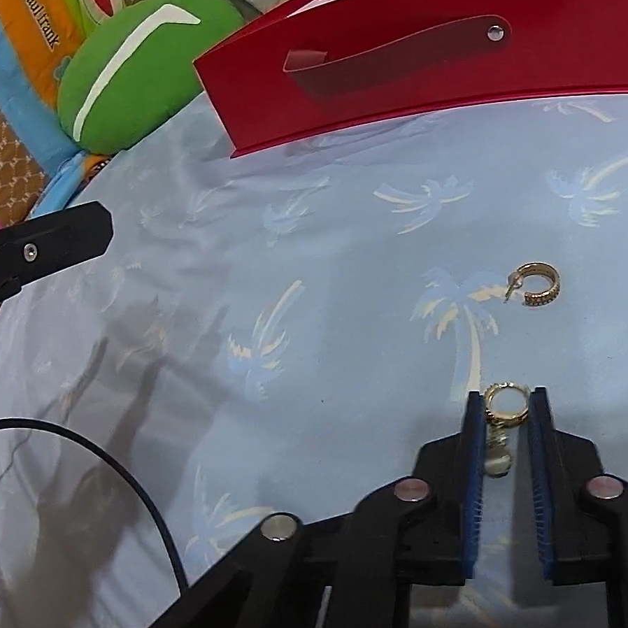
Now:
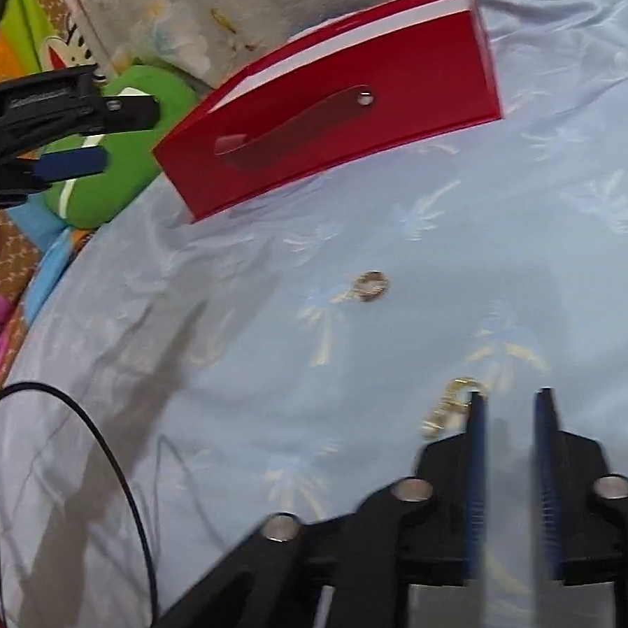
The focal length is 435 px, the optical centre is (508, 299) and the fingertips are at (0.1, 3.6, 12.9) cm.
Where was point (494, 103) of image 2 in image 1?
out of view
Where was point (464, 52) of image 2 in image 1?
out of view
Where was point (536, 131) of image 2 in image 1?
out of view
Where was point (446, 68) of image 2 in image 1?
[603, 17]
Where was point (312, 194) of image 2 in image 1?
[410, 139]
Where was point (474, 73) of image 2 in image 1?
out of view
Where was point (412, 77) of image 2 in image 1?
[560, 21]
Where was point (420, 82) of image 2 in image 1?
[569, 28]
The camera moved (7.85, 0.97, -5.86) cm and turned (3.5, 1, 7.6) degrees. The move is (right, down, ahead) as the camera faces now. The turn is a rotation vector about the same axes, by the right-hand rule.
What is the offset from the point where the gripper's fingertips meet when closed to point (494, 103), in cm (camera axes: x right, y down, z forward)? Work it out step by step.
In image 1: out of view, so can't triangulate
Depth ≈ 31.8 cm
Right of the camera ≈ -1.1 cm
Down from the camera ≈ -15.5 cm
From the fingertips = (right, down, depth) − fingertips = (-1.1, -15.5, 31.8) − (0.1, 3.6, 12.9) = (-1.2, -19.1, 18.9) cm
If I closed now, would that point be between the fingertips? no
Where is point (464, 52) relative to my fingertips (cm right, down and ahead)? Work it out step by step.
In image 1: out of view, so can't triangulate
Depth ≈ 27.9 cm
Right of the camera ≈ -3.2 cm
Down from the camera ≈ -18.0 cm
From the fingertips = (right, down, depth) − fingertips = (-3.2, -18.0, 27.9) − (0.1, 3.6, 12.9) = (-3.3, -21.6, 15.0) cm
If I closed now, would that point be between the fingertips? no
